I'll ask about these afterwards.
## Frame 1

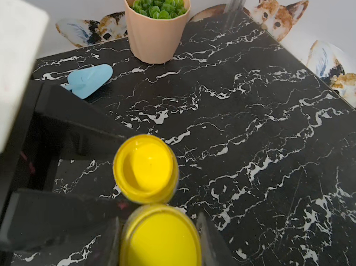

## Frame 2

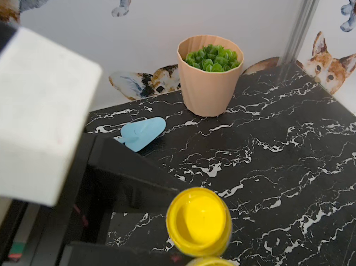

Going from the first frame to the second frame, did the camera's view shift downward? No.
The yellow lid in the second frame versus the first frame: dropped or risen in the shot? Dropped.
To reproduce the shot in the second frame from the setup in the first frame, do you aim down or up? Up.
